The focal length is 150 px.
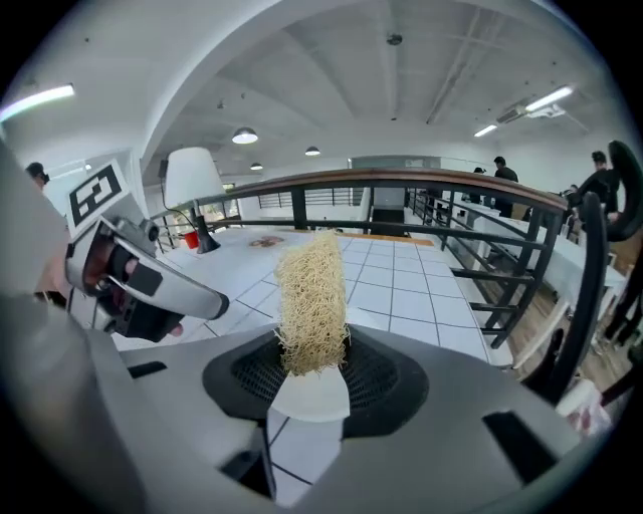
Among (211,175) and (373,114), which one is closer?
(211,175)

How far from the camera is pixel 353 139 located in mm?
4158

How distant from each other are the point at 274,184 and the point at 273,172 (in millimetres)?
5847

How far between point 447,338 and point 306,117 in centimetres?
527.9

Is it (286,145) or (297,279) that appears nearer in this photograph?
(297,279)

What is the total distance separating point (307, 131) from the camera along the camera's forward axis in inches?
170.17

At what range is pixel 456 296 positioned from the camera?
8.06 inches

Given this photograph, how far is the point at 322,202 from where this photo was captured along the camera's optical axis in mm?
5636

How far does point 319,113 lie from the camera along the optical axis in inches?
134.63

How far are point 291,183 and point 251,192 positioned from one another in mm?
285

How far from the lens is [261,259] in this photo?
399mm

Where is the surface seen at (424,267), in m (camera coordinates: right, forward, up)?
(0.237, 0.302, -0.034)

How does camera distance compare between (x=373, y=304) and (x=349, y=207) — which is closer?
(x=373, y=304)

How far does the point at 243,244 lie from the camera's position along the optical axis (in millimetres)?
531

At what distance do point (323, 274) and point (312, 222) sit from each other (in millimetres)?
662

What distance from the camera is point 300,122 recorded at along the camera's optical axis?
12.360 ft

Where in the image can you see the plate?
(311, 398)

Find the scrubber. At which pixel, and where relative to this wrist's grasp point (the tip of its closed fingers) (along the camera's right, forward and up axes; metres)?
(311, 301), offset (0.002, -0.013, 0.022)

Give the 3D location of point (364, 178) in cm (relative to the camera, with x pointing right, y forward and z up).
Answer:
(17.6, 54.9, 29.2)
